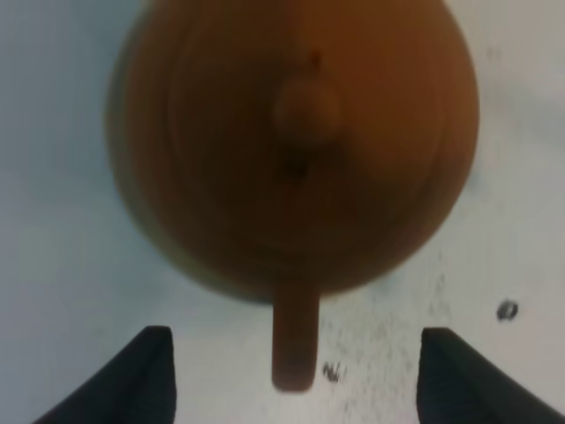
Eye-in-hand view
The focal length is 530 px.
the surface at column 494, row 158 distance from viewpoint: 19 cm.
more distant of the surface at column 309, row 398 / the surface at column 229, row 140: The surface at column 309, row 398.
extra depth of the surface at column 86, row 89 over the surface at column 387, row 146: 7 cm.
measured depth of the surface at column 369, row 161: 11 cm.
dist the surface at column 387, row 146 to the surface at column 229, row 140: 3 cm.
